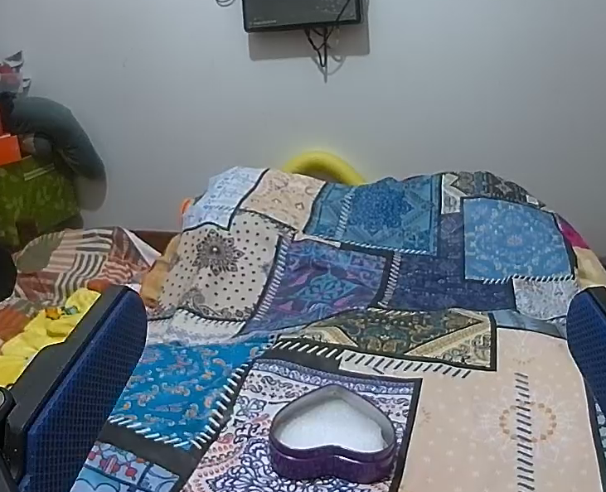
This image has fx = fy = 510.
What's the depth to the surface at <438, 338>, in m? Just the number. 0.545
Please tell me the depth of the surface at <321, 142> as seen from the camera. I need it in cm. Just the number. 173.4
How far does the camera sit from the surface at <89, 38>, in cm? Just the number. 177.9
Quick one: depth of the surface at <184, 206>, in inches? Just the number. 41.9
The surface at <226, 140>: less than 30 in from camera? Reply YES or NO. NO
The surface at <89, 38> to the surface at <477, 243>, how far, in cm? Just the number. 166.6
